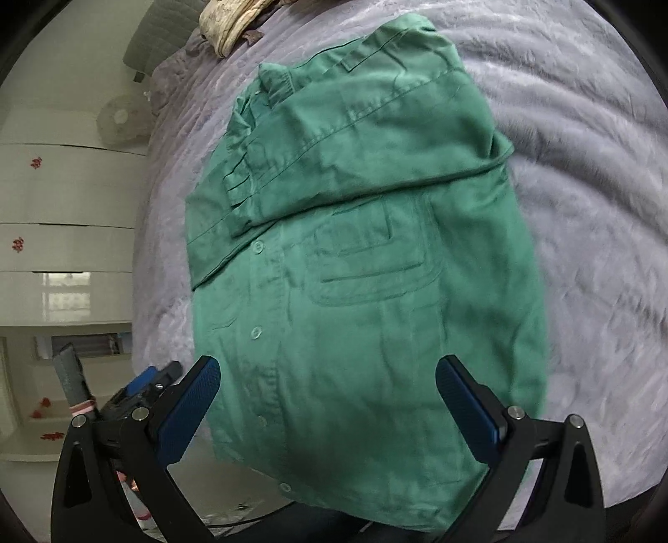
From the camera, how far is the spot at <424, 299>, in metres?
0.176 m
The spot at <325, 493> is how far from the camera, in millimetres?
200 mm
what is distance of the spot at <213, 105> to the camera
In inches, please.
19.2 in
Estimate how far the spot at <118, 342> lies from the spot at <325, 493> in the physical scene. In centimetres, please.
353.2 cm
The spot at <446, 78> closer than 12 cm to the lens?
No
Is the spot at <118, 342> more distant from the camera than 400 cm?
No
